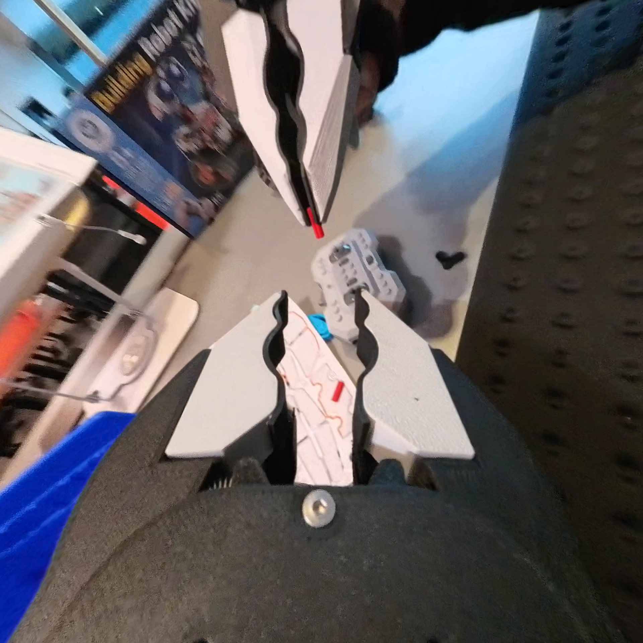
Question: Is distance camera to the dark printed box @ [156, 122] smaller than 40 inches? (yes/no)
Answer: yes

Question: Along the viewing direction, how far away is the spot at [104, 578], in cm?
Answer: 4.1 centimetres

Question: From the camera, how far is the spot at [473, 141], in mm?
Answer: 257 millimetres

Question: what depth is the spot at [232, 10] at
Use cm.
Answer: 12.9 centimetres

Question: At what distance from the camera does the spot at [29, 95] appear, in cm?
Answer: 412.1 centimetres

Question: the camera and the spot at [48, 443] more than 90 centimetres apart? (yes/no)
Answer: no

